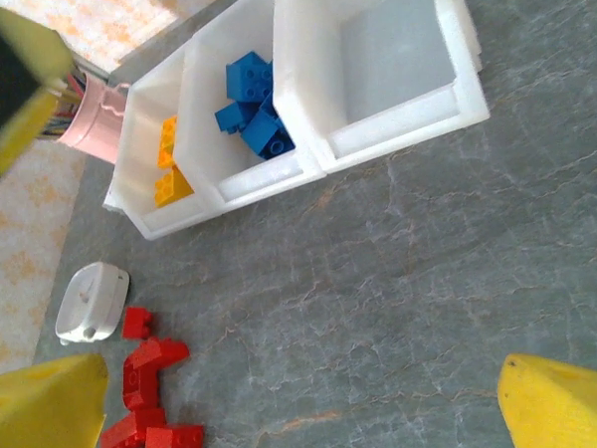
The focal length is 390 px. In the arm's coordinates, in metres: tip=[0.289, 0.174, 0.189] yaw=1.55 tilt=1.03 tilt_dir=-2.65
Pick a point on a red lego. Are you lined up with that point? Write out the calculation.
Red lego: pixel (173, 446)
Going straight down, the gripper lands at: (495, 379)
Gap right in the picture ≈ -0.250 m
Gap up in the picture ≈ -0.050 m
Picture right, in the arm's axes = (cos(yaw), sin(yaw)) = (cos(1.55), sin(1.55)) = (0.021, 1.000)
Picture up, in the arm's axes = (-sin(yaw), cos(yaw)) = (-1.000, 0.021)
Move = gap right * picture right + gap up * picture up = -0.250 * (0.021, 1.000) + (-0.050) * (-1.000, 0.021) = (0.045, -0.251) m
Target = tip + move = (0.289, 0.174) + (0.045, -0.251) = (0.334, -0.077) m
Length of the move = sqrt(0.045^2 + (-0.251)^2) = 0.255 m
Lined up (within 0.02 m)? 0.255 >= 0.02, so no
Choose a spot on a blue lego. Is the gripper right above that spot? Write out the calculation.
Blue lego: pixel (233, 117)
Going straight down, the gripper lands at: (495, 379)
Gap right in the picture ≈ -0.177 m
Gap up in the picture ≈ 0.230 m
Picture right, in the arm's axes = (cos(yaw), sin(yaw)) = (cos(1.55), sin(1.55)) = (0.021, 1.000)
Picture up, in the arm's axes = (-sin(yaw), cos(yaw)) = (-1.000, 0.021)
Move = gap right * picture right + gap up * picture up = -0.177 * (0.021, 1.000) + 0.230 * (-1.000, 0.021) = (-0.234, -0.172) m
Target = tip + move = (0.289, 0.174) + (-0.234, -0.172) = (0.055, 0.002) m
Length of the move = sqrt((-0.234)^2 + (-0.172)^2) = 0.290 m
Lined up (within 0.02 m)? 0.290 >= 0.02, so no
